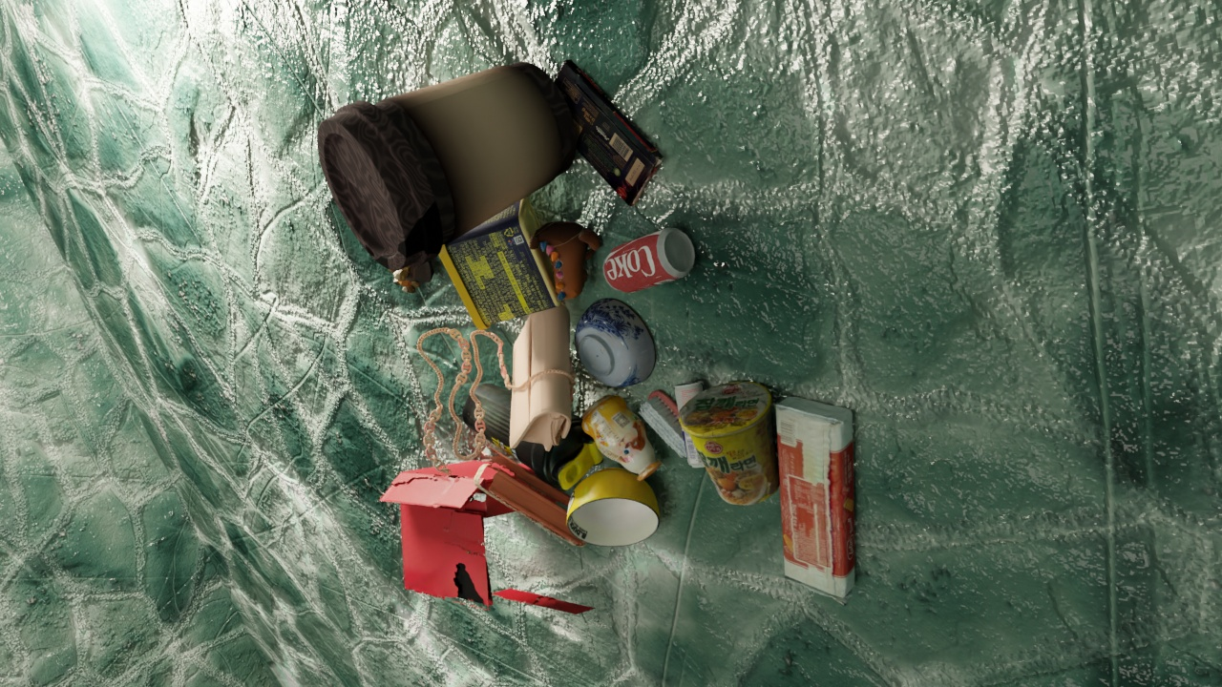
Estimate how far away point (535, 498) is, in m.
1.141
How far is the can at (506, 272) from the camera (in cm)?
102.5
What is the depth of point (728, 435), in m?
0.881
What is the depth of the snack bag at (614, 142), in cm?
92.7
